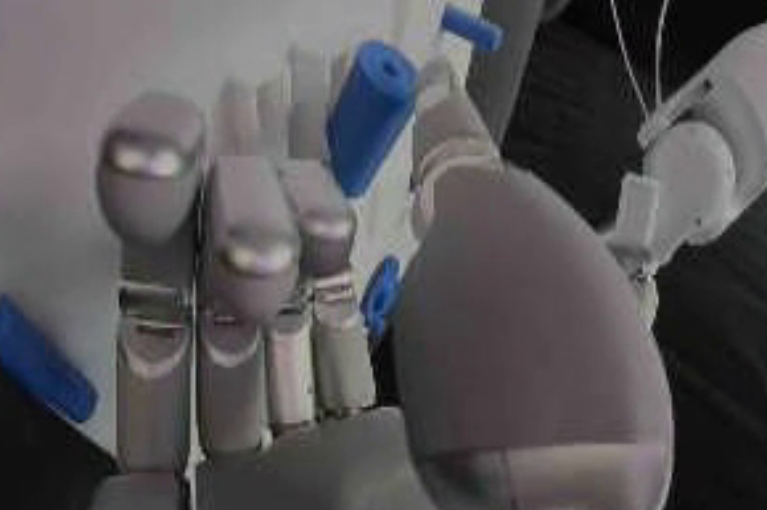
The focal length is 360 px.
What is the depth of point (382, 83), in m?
0.144
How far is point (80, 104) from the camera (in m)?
0.083
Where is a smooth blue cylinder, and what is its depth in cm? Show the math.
Location: (376, 96)
Edges: (336, 105), (398, 134)
Apparent size = sqrt((398 - 336)^2 + (134 - 105)^2) = 68 px
True size ≈ 3.0 cm
Distance = focal length * true size / apparent size = 360 * 3.0 / 68 = 15.9 cm
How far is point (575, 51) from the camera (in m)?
2.177
